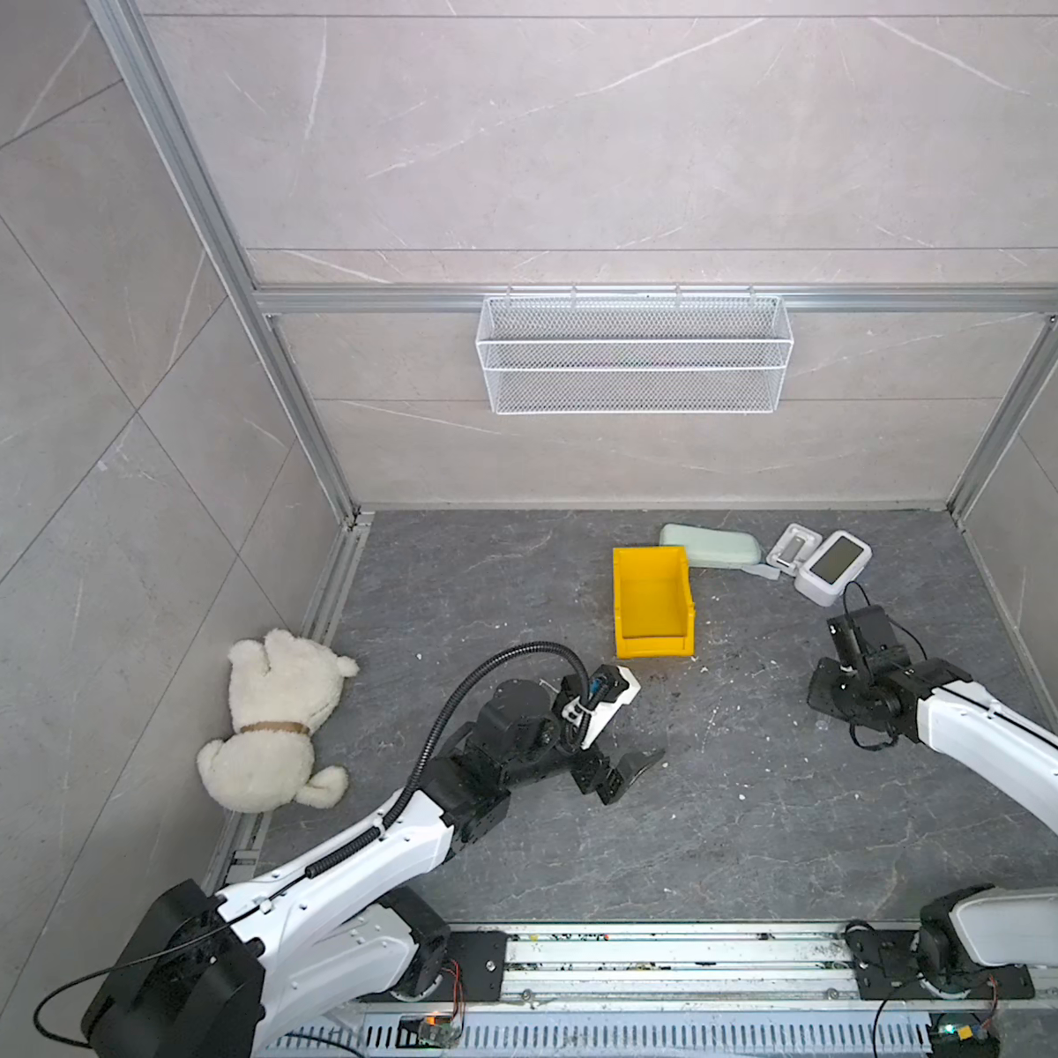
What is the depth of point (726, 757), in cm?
91.9
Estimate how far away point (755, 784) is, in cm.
89.4
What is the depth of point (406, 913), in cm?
65.4
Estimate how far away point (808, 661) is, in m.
1.021
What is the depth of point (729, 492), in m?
1.260
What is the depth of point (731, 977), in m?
0.748
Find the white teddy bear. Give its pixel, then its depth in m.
(283, 684), 0.886 m
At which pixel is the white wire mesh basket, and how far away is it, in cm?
(534, 367), 102.3 cm
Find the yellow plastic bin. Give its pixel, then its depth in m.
(652, 595), 1.137 m
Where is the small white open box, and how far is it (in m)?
(789, 554), 1.144 m
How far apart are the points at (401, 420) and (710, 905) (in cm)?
89.3
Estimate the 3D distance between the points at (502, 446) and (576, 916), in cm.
76.1
